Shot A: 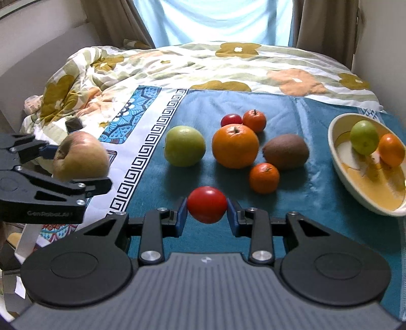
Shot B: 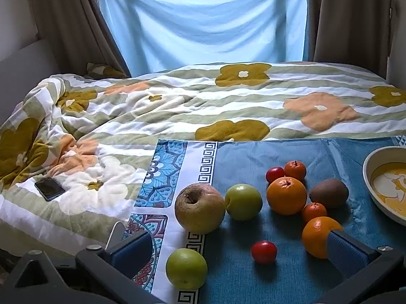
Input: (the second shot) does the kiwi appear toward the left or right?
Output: right
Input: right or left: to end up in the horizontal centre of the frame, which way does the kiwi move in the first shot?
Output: left
